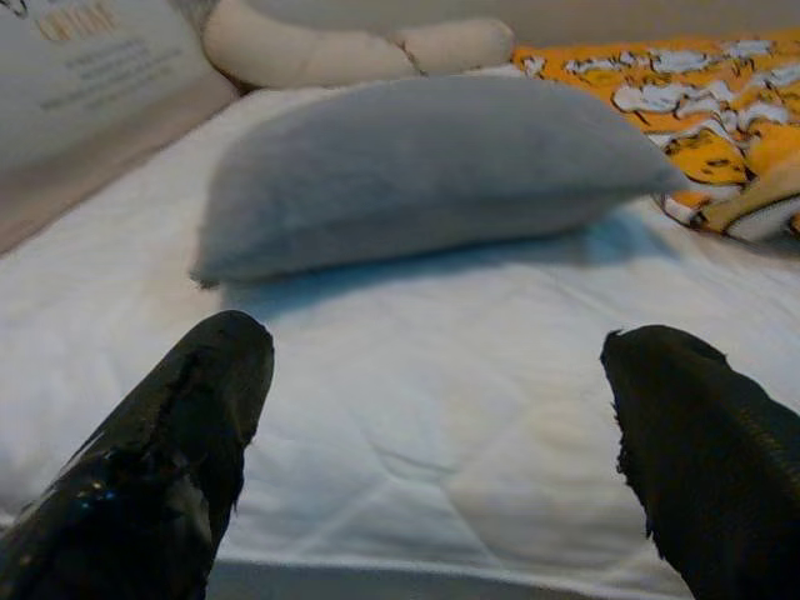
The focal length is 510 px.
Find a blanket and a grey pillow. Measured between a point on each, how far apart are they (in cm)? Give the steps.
Blanket: at (715, 100), depth: about 74.6 cm
Grey pillow: at (404, 168), depth: about 39.6 cm
Difference in the image plane: about 50.4 cm
Depth difference = 74.6 - 39.6 = 35.0 cm
Straight-line distance = sqrt(difference in the image plane^2 + depth difference^2) = sqrt(50.4^2 + 35.0^2) = 61.4 cm
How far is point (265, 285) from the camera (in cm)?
47.1
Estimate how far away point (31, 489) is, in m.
0.355
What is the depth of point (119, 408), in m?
0.068
